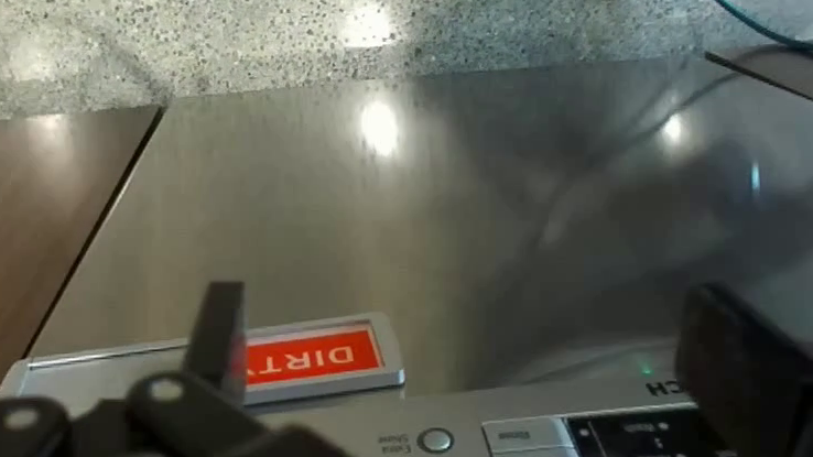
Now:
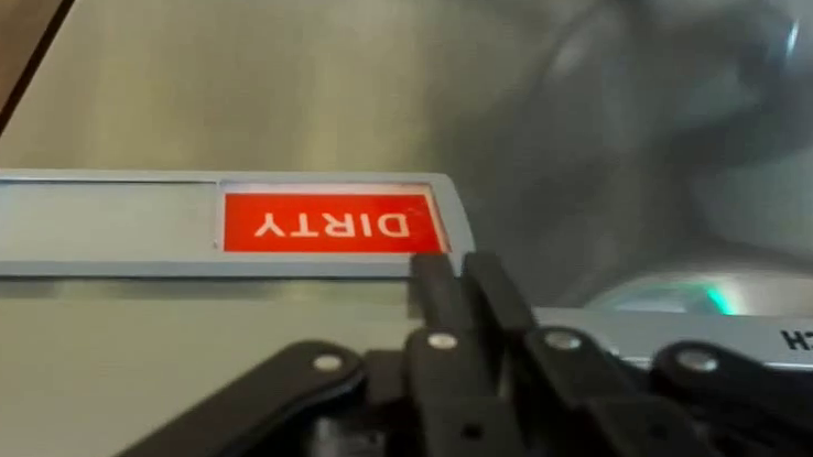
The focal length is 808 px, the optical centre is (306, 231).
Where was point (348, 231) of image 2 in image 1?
[305, 364]
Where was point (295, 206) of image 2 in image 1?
[264, 352]
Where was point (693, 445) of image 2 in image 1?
on the gripper
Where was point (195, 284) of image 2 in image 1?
hidden
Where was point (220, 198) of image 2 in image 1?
hidden
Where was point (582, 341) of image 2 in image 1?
on the gripper
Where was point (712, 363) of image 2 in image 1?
on the gripper
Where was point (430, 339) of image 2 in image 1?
on the gripper
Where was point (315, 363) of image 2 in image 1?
on the gripper
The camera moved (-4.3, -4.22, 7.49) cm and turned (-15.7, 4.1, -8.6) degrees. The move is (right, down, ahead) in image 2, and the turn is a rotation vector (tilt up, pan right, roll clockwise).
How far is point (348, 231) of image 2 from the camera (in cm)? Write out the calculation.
Same point in image 1: (305, 364)
Lens distortion: small
Corrected for the turn = (305, 364) rotated by (15.7, -4.1, 8.6) degrees = (244, 136)
Shift in x = 244 - 348 = -104 px
Pixels from centre = 244 - 306 = -62 px
Depth = (focal length * move right - pixels from centre * move ahead) / shift = (808 * (-4.3) - (-62) * 7.49) / (-104) = (-3474.4 - (-464.38)) / (-104) = -3010.02 / (-104) = 28.9 cm
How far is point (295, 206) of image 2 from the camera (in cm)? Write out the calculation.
Same point in image 1: (264, 352)
Lens distortion: small
Corrected for the turn = (264, 352) rotated by (15.7, -4.1, 8.6) degrees = (205, 118)
Shift in x = 205 - 295 = -90 px
Pixels from centre = 205 - 306 = -101 px
Depth = (focal length * move right - pixels from centre * move ahead) / shift = (808 * (-4.3) - (-101) * 7.49) / (-90) = (-3474.4 - (-756.49)) / (-90) = -2717.91 / (-90) = 30.2 cm
